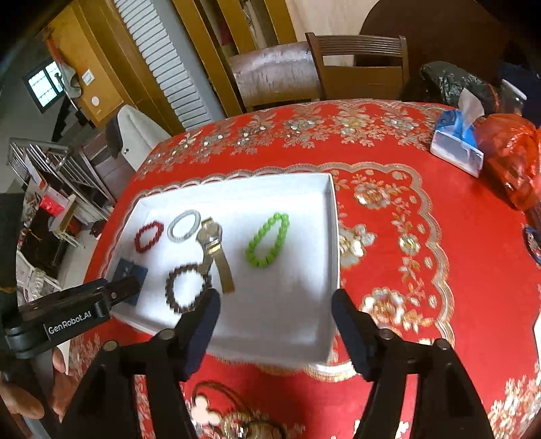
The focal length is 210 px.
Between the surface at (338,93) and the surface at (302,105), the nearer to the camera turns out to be the surface at (302,105).
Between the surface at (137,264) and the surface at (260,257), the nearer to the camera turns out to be the surface at (260,257).
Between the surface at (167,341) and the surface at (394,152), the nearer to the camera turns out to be the surface at (167,341).
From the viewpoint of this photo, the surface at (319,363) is 14.4 cm away.
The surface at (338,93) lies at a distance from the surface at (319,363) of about 83.7 cm.
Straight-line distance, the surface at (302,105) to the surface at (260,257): 40.2 cm.
